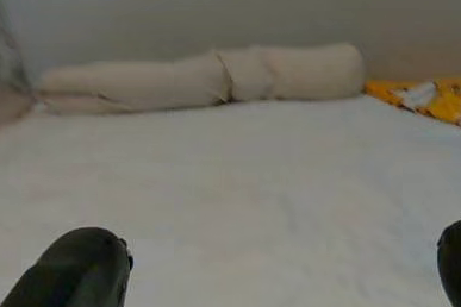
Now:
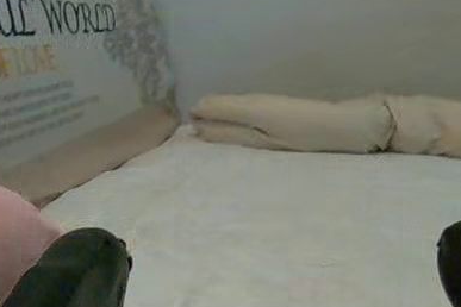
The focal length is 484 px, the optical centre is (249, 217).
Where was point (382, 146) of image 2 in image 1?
[224, 98]
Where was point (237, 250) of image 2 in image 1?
[41, 205]
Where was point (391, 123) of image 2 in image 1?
[226, 75]
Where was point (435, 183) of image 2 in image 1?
[257, 125]
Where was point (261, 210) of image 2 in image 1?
[81, 168]
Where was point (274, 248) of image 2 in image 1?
[78, 198]
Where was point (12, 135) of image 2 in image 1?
out of view
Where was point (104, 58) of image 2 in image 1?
out of view
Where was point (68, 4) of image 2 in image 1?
out of view
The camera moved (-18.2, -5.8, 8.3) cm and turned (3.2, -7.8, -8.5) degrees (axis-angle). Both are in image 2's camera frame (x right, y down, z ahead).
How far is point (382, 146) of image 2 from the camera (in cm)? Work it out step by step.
Same point in image 1: (224, 98)
Lens distortion: small
Corrected for the turn = (224, 98) rotated by (-3.2, 7.8, 8.5) degrees = (305, 128)
Shift in x = 305 - 382 = -77 px
Pixels from centre = 305 - 249 = 56 px
Depth = (focal length * move right - pixels from centre * move ahead) / shift = (484 * (-18.2) - 56 * 8.3) / (-77) = (-8808.8 - 464.8) / (-77) = -9273.6 / (-77) = 120.4 cm
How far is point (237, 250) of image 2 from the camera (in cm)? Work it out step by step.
Same point in image 1: (41, 205)
Lens distortion: small
Corrected for the turn = (41, 205) rotated by (-3.2, 7.8, 8.5) degrees = (117, 207)
Shift in x = 117 - 237 = -120 px
Pixels from centre = 117 - 249 = -132 px
Depth = (focal length * move right - pixels from centre * move ahead) / shift = (484 * (-18.2) - (-132) * 8.3) / (-120) = (-8808.8 - (-1095.6)) / (-120) = -7713.2 / (-120) = 64.3 cm
